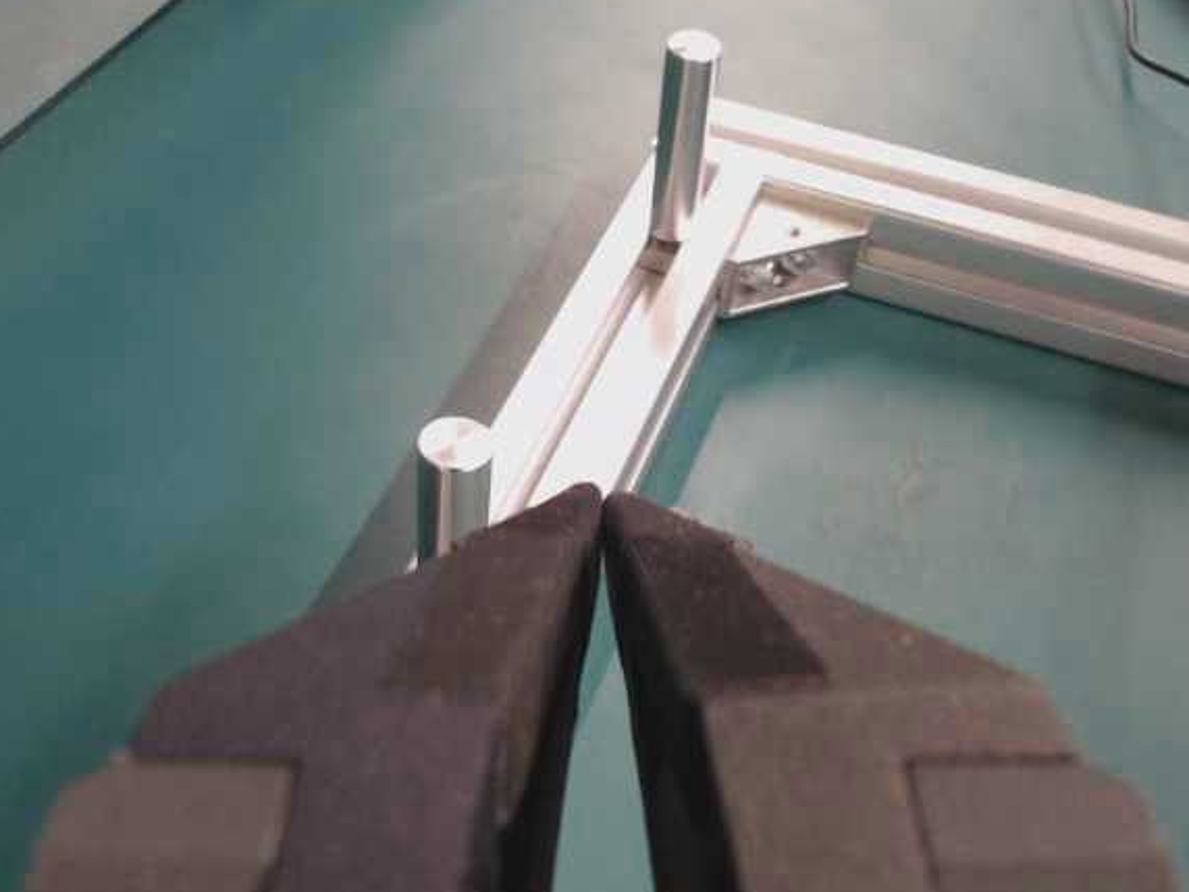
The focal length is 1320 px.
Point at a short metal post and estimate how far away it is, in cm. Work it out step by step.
Location: (454, 448)
Edge pixels: (418, 488), (489, 488)
Span in pixels = 489 − 418 = 71 px
True span ≈ 1.1 cm
Depth = focal length × true span / span in pixels = 1320 × 1.1 / 71 = 20.5 cm
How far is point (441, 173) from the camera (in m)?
0.404
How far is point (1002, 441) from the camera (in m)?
0.338
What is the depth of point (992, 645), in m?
0.293
